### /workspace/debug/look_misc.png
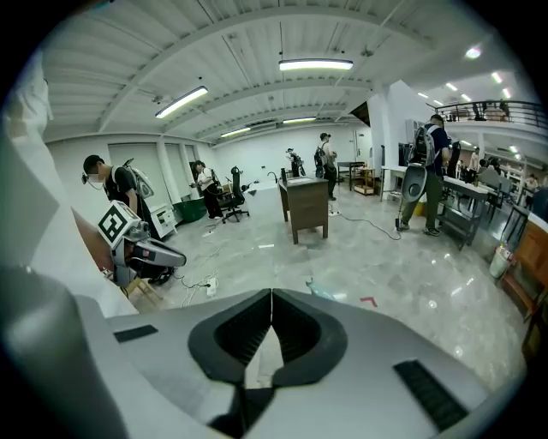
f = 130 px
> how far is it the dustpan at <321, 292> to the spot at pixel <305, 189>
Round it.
1.2m
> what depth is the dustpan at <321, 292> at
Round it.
0.3m
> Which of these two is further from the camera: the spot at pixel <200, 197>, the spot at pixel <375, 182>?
the spot at pixel <200, 197>
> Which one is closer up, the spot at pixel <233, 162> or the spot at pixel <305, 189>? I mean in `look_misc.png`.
the spot at pixel <305, 189>
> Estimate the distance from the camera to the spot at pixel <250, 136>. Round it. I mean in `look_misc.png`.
4.5m
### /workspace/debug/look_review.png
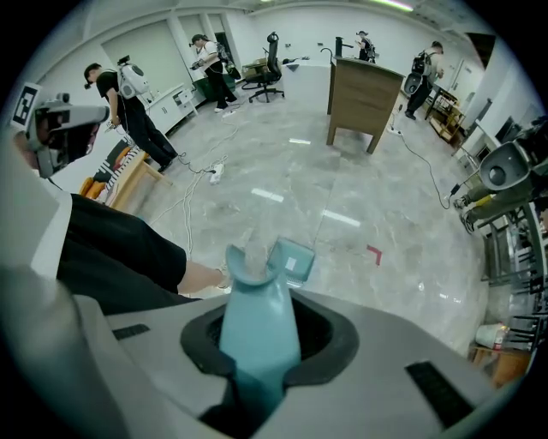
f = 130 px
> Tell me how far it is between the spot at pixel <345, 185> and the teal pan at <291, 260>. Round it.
0.7m
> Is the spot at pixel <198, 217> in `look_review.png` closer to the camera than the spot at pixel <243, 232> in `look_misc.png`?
yes
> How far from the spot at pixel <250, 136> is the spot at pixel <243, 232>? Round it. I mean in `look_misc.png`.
4.3m
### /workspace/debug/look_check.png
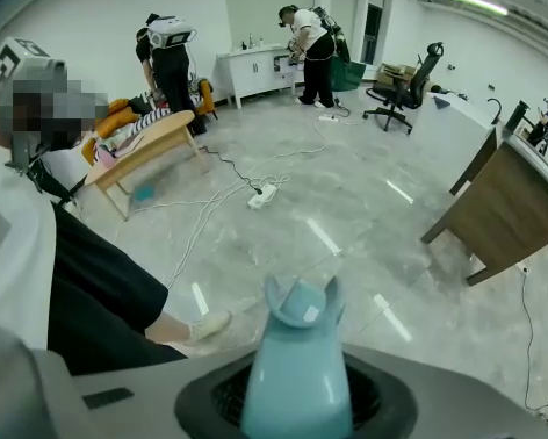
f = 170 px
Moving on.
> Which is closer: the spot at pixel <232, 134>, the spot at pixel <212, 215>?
the spot at pixel <212, 215>
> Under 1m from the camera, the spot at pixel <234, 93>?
no
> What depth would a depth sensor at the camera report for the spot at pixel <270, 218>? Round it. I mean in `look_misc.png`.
2.5m
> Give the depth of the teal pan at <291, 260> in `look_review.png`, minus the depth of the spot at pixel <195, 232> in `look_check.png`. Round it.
-0.5m
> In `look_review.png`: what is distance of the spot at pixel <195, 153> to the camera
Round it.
1.3m
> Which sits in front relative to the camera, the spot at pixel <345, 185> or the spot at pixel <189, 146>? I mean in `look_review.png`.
the spot at pixel <345, 185>
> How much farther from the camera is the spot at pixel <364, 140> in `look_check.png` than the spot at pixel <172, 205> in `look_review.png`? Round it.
0.8m
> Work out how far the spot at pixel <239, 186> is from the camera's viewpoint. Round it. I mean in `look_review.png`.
1.0m
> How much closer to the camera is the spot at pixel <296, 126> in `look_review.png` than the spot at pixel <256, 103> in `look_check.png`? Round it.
1.6m
